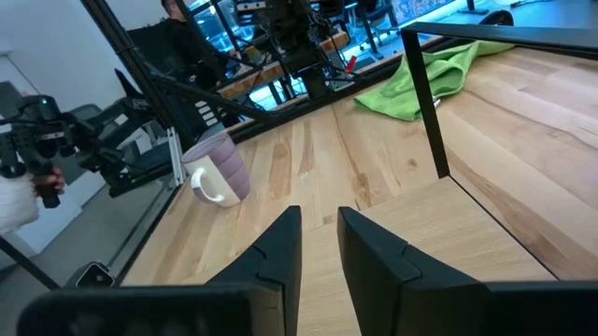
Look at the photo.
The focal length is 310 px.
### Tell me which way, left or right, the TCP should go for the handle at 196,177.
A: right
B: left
B: left

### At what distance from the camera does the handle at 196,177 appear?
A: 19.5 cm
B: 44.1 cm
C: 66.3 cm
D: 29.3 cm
B: 44.1 cm

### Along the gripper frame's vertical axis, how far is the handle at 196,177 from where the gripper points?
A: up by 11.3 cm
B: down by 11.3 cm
B: down by 11.3 cm

